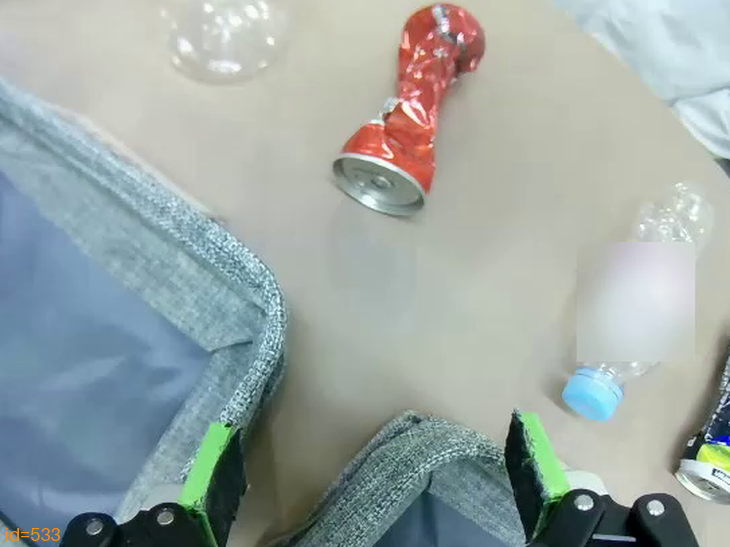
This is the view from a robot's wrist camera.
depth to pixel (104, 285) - 9.4 inches.
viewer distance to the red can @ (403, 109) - 9.6 inches.
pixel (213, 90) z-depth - 10.9 inches.
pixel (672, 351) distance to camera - 11.6 inches.
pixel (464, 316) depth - 10.8 inches.
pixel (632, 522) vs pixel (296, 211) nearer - Pixel (632, 522).
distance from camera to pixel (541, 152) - 12.0 inches.
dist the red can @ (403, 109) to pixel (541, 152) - 4.5 inches.
